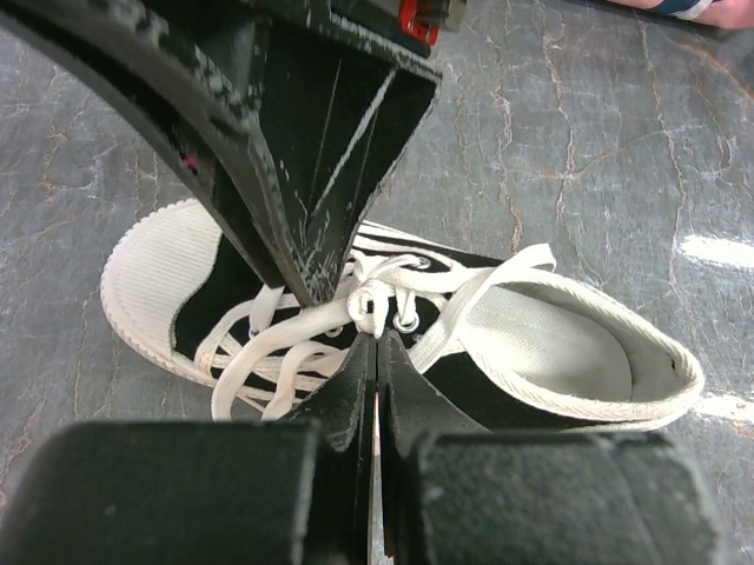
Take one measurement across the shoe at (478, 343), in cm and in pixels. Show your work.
Real span ≈ 22.7 cm
Edge pixels: (101, 296), (701, 372)
Apparent span = √((701 - 101)² + (372 - 296)²) = 605 px
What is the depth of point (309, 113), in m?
0.11
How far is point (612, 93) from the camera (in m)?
0.30
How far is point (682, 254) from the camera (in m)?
0.27
